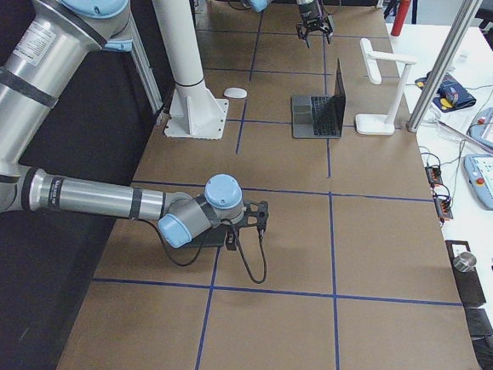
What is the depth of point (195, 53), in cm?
119.0
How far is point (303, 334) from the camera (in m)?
0.939
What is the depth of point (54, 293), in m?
0.998
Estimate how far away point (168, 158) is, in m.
1.348
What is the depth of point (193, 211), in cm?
67.6
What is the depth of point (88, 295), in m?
1.006
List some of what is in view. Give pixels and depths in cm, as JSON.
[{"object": "grey laptop", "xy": [313, 115], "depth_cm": 149.3}, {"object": "usb hub with cables", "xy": [433, 171], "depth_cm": 138.7}, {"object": "white computer mouse", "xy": [230, 92], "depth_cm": 158.1}, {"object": "aluminium frame post", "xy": [437, 82], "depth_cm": 122.0}, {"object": "red cylinder", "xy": [401, 14], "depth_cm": 200.6}, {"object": "blue printed pouch", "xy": [450, 94], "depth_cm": 172.1}]
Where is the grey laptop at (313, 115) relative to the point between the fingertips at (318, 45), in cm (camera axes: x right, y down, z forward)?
0.7, 23.2, 20.3
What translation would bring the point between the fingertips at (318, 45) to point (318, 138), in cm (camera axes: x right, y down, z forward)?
1.5, 35.7, 12.2
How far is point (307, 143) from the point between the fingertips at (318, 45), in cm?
39.9
